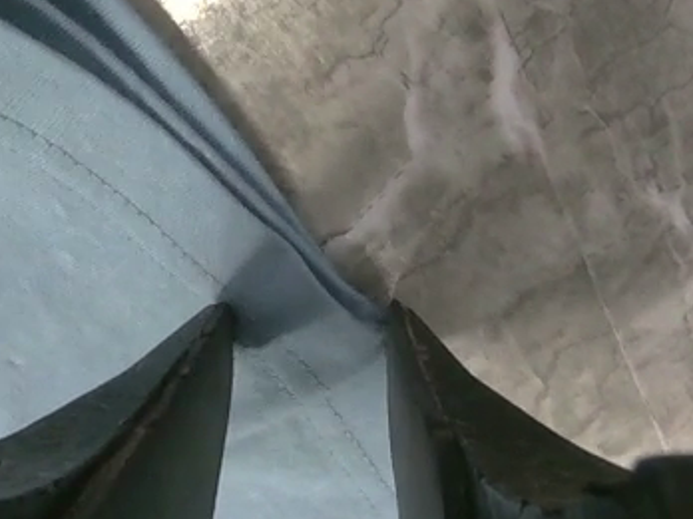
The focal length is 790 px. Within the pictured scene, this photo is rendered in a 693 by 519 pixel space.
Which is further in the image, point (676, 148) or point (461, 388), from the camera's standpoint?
point (676, 148)

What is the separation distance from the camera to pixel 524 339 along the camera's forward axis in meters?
0.148

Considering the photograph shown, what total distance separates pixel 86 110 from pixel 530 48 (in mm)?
74

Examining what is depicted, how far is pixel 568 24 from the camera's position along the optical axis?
11.7 centimetres

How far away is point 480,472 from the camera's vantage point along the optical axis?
73mm

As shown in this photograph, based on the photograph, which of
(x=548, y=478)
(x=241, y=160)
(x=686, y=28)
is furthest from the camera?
(x=241, y=160)

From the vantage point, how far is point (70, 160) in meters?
0.137

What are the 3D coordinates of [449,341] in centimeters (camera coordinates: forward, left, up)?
(15.1, -2.0, -1.5)

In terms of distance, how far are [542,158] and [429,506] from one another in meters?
0.066

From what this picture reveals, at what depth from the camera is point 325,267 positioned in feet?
0.475

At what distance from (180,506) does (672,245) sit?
0.089m

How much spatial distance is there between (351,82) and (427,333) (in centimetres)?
4.3

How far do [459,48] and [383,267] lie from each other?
4.3 cm

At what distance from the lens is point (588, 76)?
0.395 ft

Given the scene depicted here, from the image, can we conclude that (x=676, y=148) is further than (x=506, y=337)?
No

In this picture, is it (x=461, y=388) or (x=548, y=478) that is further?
(x=461, y=388)

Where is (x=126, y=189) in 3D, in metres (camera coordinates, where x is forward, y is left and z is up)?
(0.140, 0.040, 0.013)

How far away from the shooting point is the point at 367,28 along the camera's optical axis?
122 mm

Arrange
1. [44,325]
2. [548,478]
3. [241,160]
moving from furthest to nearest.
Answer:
[44,325]
[241,160]
[548,478]

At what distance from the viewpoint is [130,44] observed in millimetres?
126

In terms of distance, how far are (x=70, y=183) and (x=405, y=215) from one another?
0.060 meters

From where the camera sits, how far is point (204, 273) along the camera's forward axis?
0.147 meters

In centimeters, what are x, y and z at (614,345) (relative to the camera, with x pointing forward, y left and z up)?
(14.6, -4.9, -1.6)
